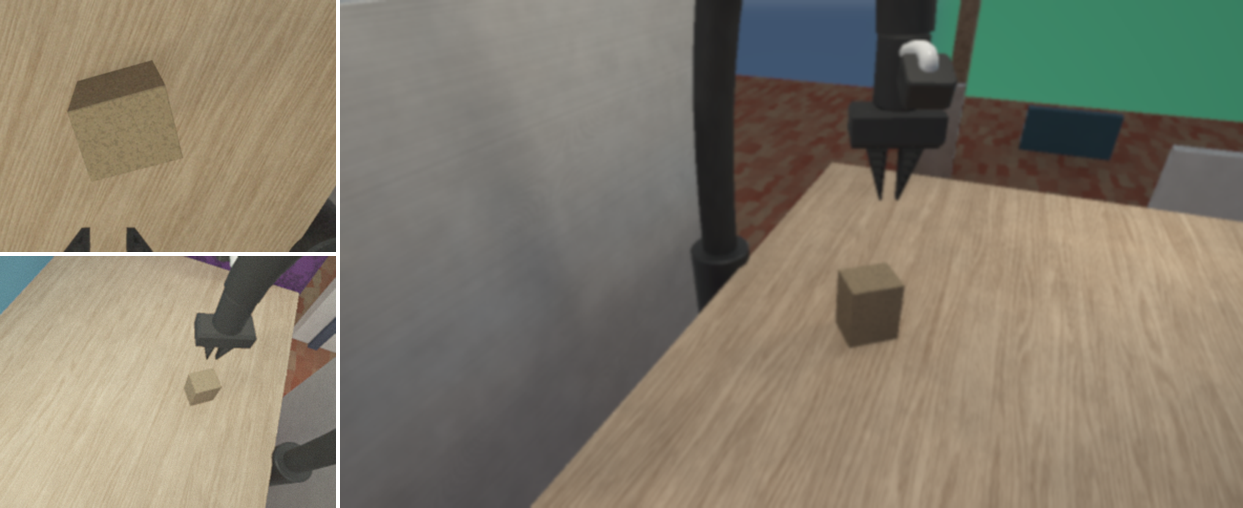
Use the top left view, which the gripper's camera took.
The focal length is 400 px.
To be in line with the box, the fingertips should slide 1.0 cm right.
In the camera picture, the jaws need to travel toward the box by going up.
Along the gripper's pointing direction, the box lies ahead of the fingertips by 10.1 cm.
